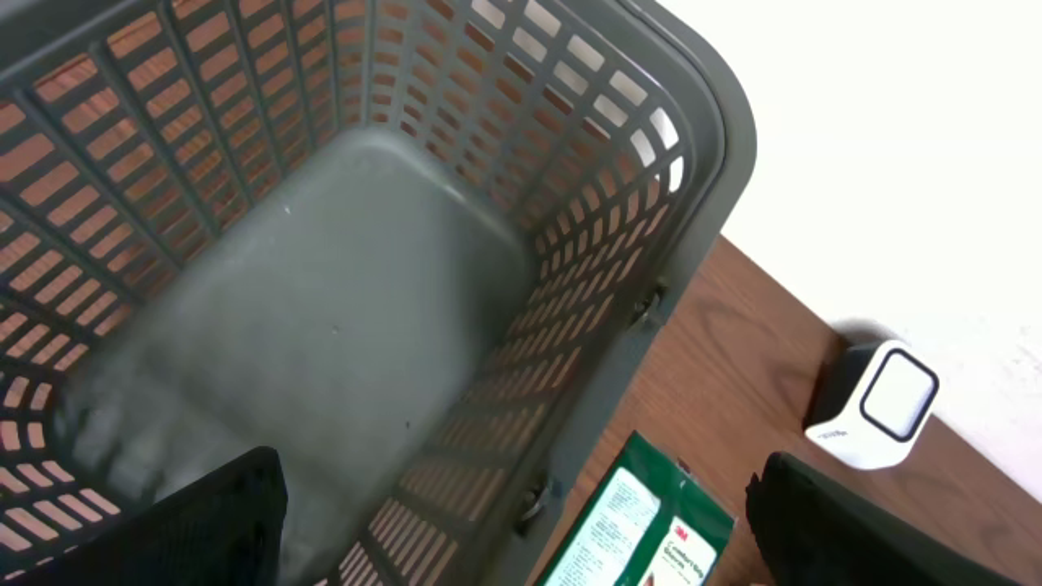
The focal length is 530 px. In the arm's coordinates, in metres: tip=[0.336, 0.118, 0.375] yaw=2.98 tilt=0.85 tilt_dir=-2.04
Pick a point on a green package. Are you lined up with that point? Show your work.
Green package: at (648, 534)
Spot straight below the gripper: (369, 480)
Offset right in the image ≈ 0.251 m
Offset up in the image ≈ -0.044 m
Image right, in the arm's axes = (cos(yaw), sin(yaw)) = (cos(2.98), sin(2.98)) = (-0.987, 0.161)
Image up, in the arm's axes = (-sin(yaw), cos(yaw)) = (-0.161, -0.987)
Move = offset right * image right + offset up * image up = 0.251 * (-0.987, 0.161) + (-0.044) * (-0.161, -0.987) = (-0.241, 0.084) m
Target = tip + move = (0.336, 0.118) + (-0.241, 0.084) = (0.095, 0.202) m
Length of the move = sqrt((-0.241)^2 + 0.084^2) = 0.255 m
Lined up (within 0.02 m)? 0.255 >= 0.02, so no
